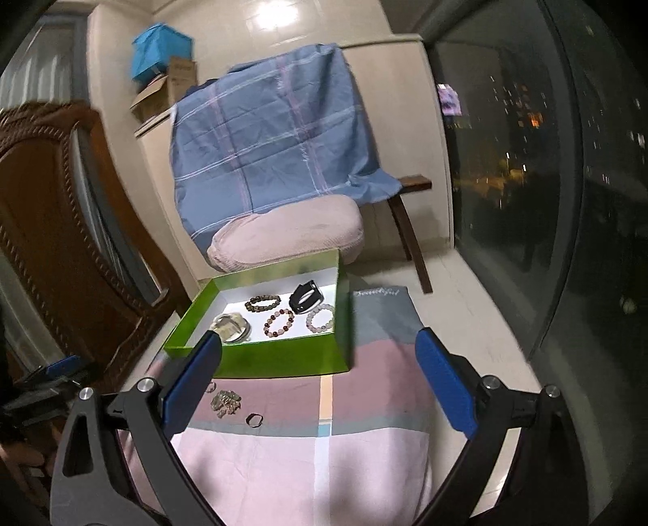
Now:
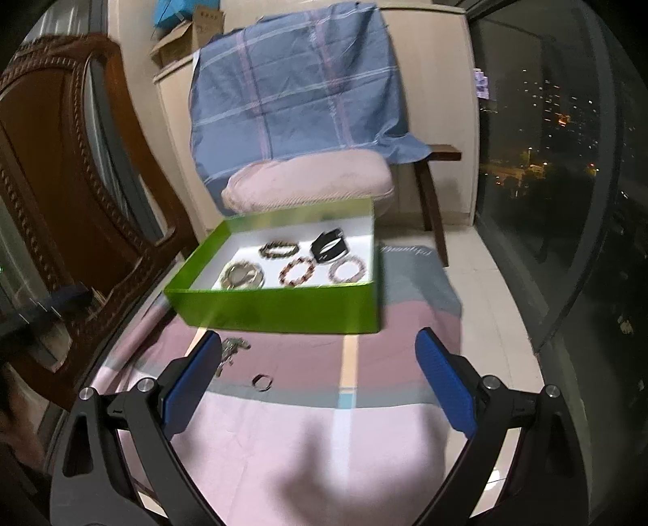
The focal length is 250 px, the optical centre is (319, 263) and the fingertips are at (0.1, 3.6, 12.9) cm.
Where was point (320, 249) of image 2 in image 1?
[298, 300]
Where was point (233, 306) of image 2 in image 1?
[226, 358]
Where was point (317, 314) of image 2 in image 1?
[295, 360]
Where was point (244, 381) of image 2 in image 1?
[240, 420]
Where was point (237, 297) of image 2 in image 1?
[228, 351]
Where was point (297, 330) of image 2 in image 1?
[281, 375]
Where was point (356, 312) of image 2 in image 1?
[329, 356]
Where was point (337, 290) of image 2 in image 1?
[312, 338]
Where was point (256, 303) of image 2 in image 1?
[245, 354]
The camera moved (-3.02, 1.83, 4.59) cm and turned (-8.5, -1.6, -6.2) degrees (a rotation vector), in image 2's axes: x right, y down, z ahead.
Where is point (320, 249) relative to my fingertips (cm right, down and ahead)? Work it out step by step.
Same point in image 1: (298, 300)
Lens distortion: small
Without the rotation = (298, 300) rotated by (8.5, 1.6, 6.2) degrees = (303, 261)
Disparity in x = 303 − 320 = -17 px
Pixels from centre = 303 − 319 = -16 px
Depth = (focal length × move right − pixels from centre × move ahead) / disparity = (250 × (-3.02) − (-16) × 4.59) / (-17) = (-755 − (-73.44)) / (-17) = -681.56 / (-17) = 40.1 cm
Right of the camera = (x − centre x) × depth / focal length = (320 − 319) × 40.1 / 250 = 0.2 cm
Down from the camera = (y − centre y) × depth / focal length = (249 − 263) × 40.1 / 250 = -2.2 cm
From the fingertips = (right, down, depth) − fingertips = (0.2, -2.2, 40.1) − (0.1, 3.6, 12.9) = (0.1, -5.8, 27.2) cm
Between the fingers? no
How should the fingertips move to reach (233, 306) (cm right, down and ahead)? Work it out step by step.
Same point in image 1: (226, 358)
Lens distortion: too large to triangulate
Depth ≈ 27.0 cm
Right of the camera ≈ -9.8 cm
Down from the camera ≈ 4.9 cm
From the fingertips = (right, down, depth) − fingertips = (-9.8, 4.9, 27.0) − (0.1, 3.6, 12.9) = (-9.9, 1.3, 14.1) cm
Between the fingers? no
